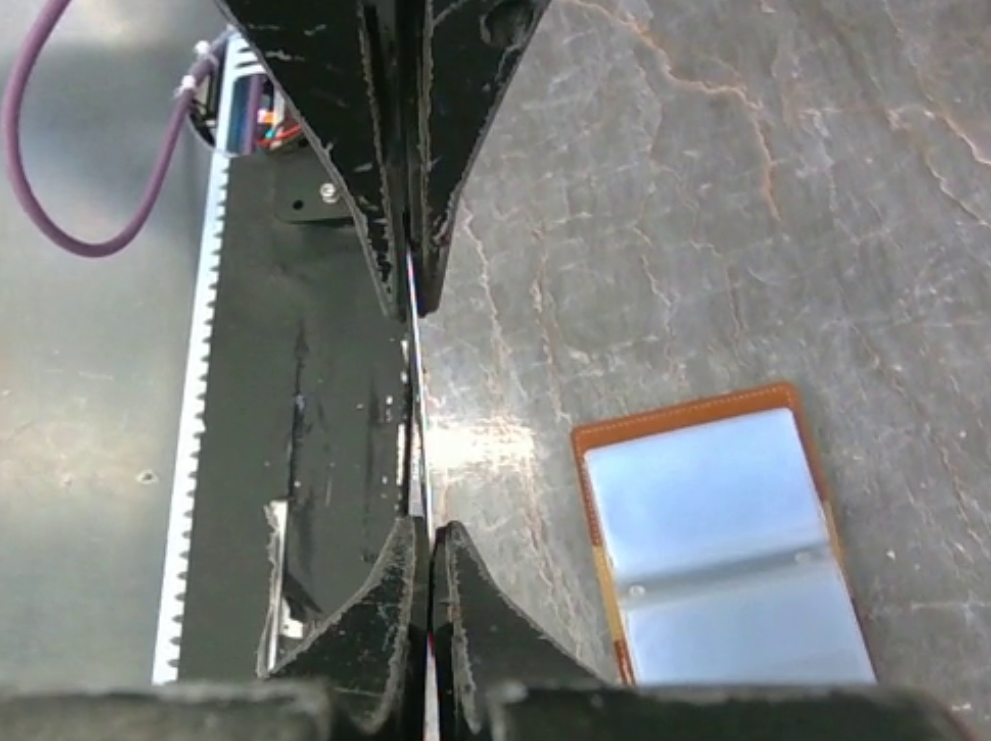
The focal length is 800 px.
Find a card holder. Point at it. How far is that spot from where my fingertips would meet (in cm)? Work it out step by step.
Where the fingertips would meet: at (430, 538), depth ~ 14.9 cm
Card holder: at (716, 544), depth ~ 35.4 cm
Ahead = object depth - fingertip depth = 35.4 - 14.9 = 20.5 cm
Right of the fingertips ~ 12.4 cm
Down from the fingertips ~ 2.7 cm
Total distance = sqrt(ahead**2 + right**2 + down**2) = sqrt(20.5**2 + 12.4**2 + 2.7**2) = 24.1 cm
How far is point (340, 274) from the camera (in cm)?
43.8
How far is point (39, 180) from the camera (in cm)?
50.7
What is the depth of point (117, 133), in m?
0.50
